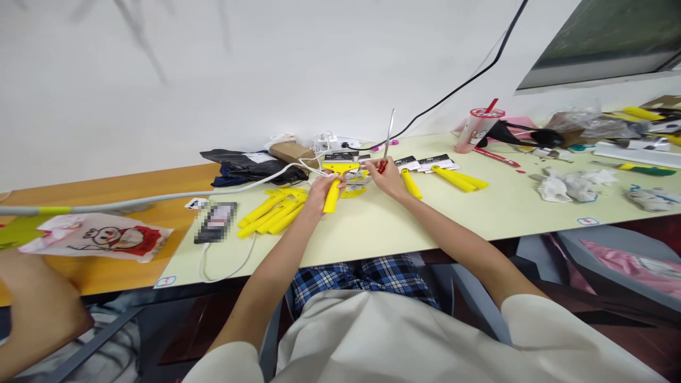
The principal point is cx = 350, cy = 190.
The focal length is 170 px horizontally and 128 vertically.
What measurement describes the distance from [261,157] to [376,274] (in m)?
0.65

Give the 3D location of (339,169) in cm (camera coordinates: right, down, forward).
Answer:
(-2.9, -7.5, 45.3)

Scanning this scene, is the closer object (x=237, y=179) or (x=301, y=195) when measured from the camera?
(x=301, y=195)

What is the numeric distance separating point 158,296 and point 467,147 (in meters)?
1.33

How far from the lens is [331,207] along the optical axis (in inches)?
16.43

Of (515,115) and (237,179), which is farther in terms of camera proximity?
(515,115)

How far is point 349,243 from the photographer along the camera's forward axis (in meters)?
0.39

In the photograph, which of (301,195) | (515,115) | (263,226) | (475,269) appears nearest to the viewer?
(475,269)

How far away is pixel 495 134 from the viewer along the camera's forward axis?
22.12 inches

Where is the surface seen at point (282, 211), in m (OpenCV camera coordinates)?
(-0.196, 0.081, 0.485)

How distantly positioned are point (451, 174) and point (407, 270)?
1.360 feet

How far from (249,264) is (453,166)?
0.70m

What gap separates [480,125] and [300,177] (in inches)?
24.50

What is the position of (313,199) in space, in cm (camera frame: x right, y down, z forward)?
(-9.0, 2.8, 41.1)

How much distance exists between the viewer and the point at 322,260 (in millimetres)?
385

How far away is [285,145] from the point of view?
61.5cm

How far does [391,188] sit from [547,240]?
0.78 metres

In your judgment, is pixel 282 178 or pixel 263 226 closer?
pixel 263 226

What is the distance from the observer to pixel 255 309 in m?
0.30

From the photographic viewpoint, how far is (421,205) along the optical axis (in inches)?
15.81

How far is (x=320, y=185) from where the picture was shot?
16.36 inches

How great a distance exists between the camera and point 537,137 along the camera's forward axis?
25.45 inches

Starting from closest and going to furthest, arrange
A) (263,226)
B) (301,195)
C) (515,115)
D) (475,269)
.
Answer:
(475,269), (263,226), (301,195), (515,115)
